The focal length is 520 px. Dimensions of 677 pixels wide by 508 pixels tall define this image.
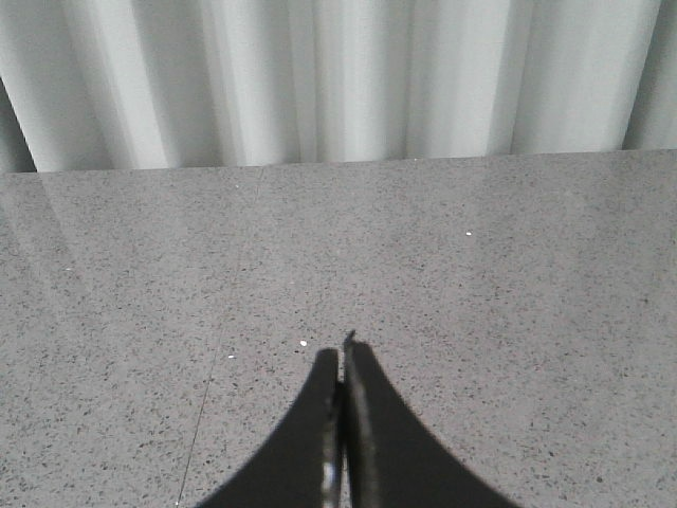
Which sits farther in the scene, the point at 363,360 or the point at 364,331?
the point at 364,331

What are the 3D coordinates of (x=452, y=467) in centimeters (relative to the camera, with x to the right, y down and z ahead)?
(1.5, 3.0, 6.9)

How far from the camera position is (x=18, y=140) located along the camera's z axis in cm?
64.0

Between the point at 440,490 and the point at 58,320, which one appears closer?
the point at 440,490

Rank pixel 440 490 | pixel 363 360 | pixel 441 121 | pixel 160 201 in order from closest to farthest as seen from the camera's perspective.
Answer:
pixel 440 490, pixel 363 360, pixel 160 201, pixel 441 121

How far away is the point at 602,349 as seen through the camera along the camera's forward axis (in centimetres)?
37.9

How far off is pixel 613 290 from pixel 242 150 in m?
0.437

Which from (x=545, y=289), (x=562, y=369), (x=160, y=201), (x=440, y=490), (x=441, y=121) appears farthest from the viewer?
(x=441, y=121)

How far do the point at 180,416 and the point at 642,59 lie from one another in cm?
62.1

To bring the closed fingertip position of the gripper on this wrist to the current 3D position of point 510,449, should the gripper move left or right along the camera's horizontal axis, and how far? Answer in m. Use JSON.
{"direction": "right", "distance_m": 0.102}

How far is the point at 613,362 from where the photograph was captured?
36.9 centimetres

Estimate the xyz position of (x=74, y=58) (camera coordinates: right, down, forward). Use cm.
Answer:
(-29.8, -20.9, 60.0)

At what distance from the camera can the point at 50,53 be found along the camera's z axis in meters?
0.583

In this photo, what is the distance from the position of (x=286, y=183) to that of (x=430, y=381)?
31.9 centimetres

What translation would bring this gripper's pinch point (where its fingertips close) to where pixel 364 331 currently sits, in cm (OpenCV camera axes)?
(2.0, 3.7, 28.4)

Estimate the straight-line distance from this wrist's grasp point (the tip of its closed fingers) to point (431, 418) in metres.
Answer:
0.240

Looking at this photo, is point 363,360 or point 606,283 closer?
point 363,360

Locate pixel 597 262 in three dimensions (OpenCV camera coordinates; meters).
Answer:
(0.231, 0.019, 0.462)

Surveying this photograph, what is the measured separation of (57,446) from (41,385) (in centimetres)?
5.9

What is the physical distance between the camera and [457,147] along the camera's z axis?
661 millimetres

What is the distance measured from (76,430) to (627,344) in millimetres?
384

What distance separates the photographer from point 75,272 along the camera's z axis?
1.560ft

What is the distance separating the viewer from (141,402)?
0.353 meters

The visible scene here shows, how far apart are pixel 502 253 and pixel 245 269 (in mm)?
235

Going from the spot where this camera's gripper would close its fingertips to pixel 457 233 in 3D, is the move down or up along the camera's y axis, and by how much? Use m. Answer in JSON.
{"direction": "up", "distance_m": 0.040}

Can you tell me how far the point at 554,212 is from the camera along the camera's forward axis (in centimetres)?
53.4

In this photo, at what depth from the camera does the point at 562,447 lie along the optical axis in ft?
1.037
